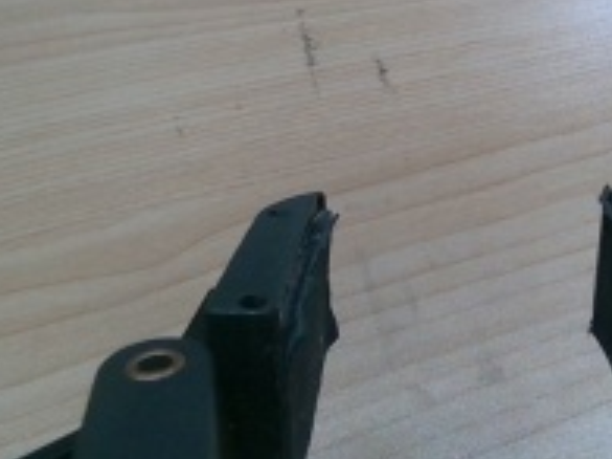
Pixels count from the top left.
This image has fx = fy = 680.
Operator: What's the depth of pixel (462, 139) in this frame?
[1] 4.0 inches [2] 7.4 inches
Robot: [2] 7.4 inches
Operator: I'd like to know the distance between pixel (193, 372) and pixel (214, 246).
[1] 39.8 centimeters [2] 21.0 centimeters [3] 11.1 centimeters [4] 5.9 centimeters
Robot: [3] 11.1 centimeters
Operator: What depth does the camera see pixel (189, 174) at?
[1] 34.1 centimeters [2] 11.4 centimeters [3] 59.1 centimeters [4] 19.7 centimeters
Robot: [4] 19.7 centimeters
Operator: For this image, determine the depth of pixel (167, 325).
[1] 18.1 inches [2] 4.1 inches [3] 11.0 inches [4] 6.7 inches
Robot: [4] 6.7 inches
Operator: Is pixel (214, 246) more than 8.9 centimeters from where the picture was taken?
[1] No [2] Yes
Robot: [2] Yes
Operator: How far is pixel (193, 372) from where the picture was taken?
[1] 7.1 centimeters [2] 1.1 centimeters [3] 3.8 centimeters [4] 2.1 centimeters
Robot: [1] 7.1 centimeters
